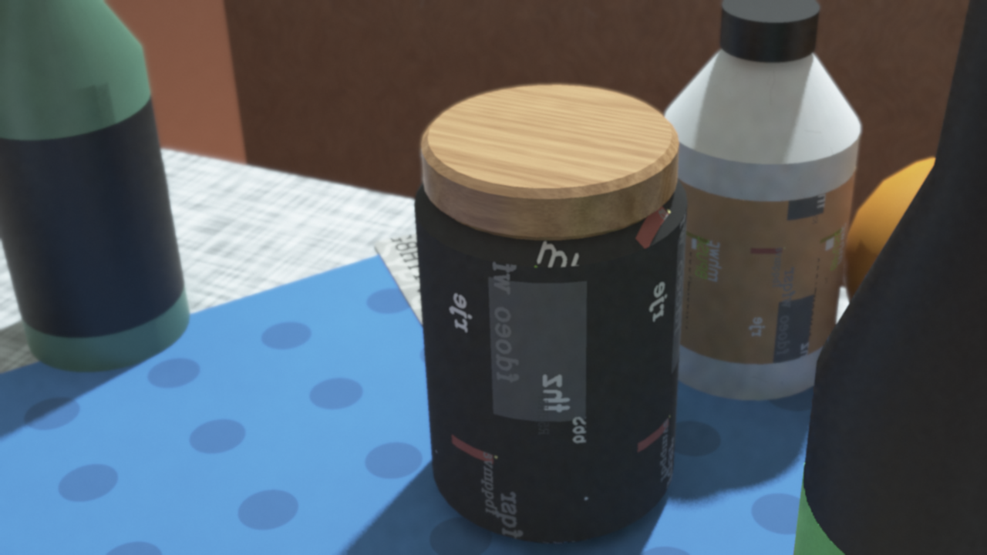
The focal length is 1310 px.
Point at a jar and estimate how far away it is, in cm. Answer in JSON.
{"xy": [551, 308], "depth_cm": 33.9}
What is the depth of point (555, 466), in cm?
36.6
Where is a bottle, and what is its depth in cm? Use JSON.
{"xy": [762, 203], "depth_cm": 40.8}
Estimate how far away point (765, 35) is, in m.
0.397
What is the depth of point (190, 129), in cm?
241.4
